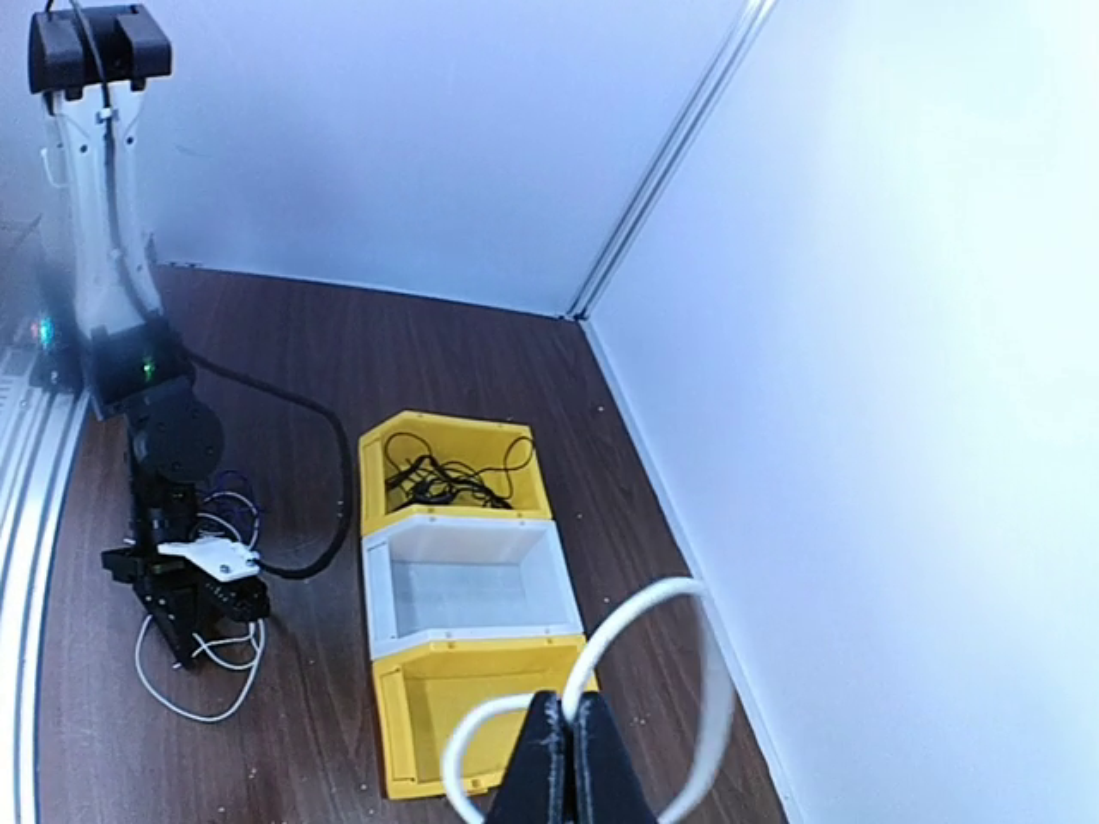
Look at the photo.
Question: Longest visible extent of the white bin seen at (449, 579)? Report lengths in cm. Return JSON.
Answer: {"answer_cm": 18.4}

Question: What's the range from the camera to the white bin seen at (449, 579)? Report lengths in cm. Return JSON.
Answer: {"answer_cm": 55.7}

Question: Camera distance of the yellow plastic bin seen at (478, 445)? Report lengths in cm. Return JSON.
Answer: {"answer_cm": 62.5}

Question: Estimate the distance that separates the white bin seen at (449, 579) and the yellow plastic bin seen at (478, 445). Report lengths in cm. Return JSON.
Answer: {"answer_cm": 14.8}

